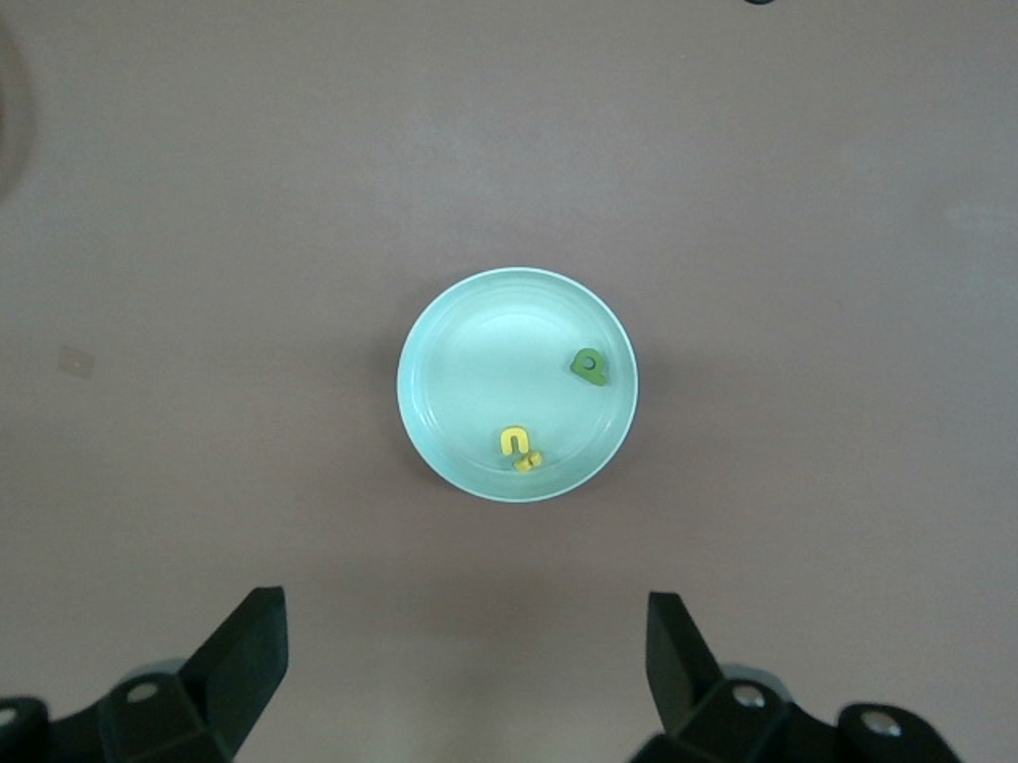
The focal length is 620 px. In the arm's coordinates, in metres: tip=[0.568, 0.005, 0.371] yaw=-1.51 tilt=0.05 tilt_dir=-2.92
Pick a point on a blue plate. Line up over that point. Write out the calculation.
Blue plate: pixel (489, 353)
Spot straight below the gripper: (492, 381)
Error right in the image ~ -0.003 m
Error up in the image ~ 0.024 m
Image right, in the arm's axes = (cos(yaw), sin(yaw)) = (cos(-1.51), sin(-1.51)) = (0.061, -0.998)
Image up, in the arm's axes = (-sin(yaw), cos(yaw)) = (0.998, 0.061)
Move = error right * image right + error up * image up = -0.003 * (0.061, -0.998) + 0.024 * (0.998, 0.061) = (0.024, 0.004) m
New position = tip + move = (0.568, 0.005) + (0.024, 0.004) = (0.592, 0.009) m
Length of the move = sqrt(0.024**2 + 0.004**2) = 0.024 m
Lined up to begin with (within 0.02 m)? 0.024 >= 0.02, so no
